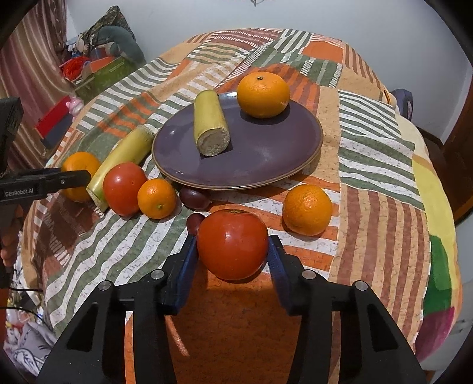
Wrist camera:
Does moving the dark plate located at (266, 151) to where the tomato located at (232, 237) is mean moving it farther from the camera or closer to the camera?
closer
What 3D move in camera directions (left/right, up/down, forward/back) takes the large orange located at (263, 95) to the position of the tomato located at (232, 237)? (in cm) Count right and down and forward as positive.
[-3.6, 13.6, -8.4]
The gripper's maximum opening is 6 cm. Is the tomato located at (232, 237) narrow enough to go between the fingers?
yes
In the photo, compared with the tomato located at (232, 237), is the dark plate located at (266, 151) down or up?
up
